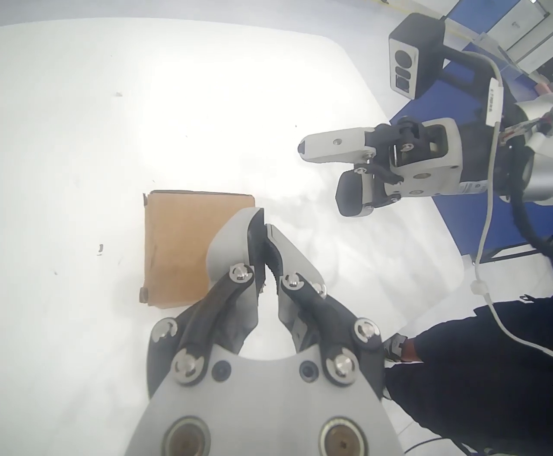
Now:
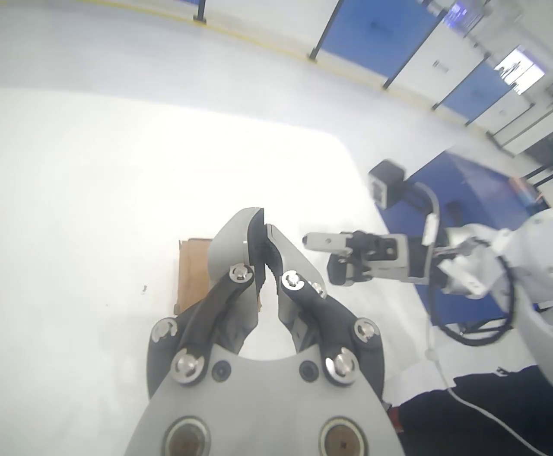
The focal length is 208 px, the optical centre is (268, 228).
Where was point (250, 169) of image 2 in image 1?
[224, 85]
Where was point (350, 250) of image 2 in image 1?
[372, 150]
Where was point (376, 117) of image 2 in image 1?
[378, 35]
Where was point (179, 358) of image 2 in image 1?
on the gripper
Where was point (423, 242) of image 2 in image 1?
[487, 122]
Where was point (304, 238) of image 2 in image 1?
[300, 145]
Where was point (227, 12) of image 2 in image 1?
out of view
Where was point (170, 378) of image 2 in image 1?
on the gripper
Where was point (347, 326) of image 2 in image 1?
on the gripper
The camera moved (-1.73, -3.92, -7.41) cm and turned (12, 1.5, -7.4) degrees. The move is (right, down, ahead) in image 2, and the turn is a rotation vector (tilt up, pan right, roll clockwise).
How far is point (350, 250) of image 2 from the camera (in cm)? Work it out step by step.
Same point in image 1: (372, 150)
Lens distortion: small
Corrected for the turn = (372, 150) rotated by (-12, -1.5, 7.4) degrees = (367, 210)
Parallax in y = 210 − 250 = -40 px
Pixels from centre = 210 − 228 = -18 px
Depth = (focal length × move down − pixels from centre × move ahead) / parallax = (208 × (-3.92) − (-18) × (-7.41)) / (-40) = (-815.36 − 133.38) / (-40) = -948.74 / (-40) = 23.7 cm
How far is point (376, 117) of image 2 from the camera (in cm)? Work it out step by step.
Same point in image 1: (378, 35)
Lens distortion: too large to triangulate
Depth ≈ 264.1 cm
